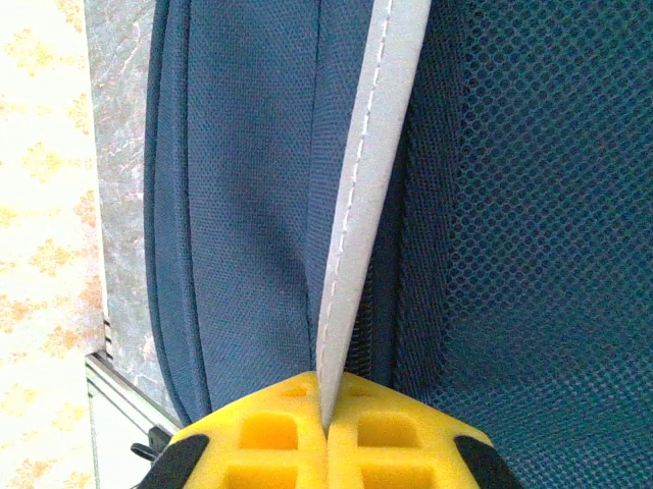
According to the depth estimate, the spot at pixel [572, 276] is 9.9 centimeters from the camera.
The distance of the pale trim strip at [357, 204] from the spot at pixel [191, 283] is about 12.4 centimeters.
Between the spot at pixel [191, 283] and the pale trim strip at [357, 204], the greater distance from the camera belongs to the spot at pixel [191, 283].
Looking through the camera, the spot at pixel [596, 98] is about 9.0 centimeters away.
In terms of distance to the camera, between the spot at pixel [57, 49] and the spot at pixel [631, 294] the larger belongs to the spot at pixel [57, 49].
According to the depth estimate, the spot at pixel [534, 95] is 9.0 centimeters from the camera.
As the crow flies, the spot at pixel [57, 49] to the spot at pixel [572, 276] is 68.4 centimeters.
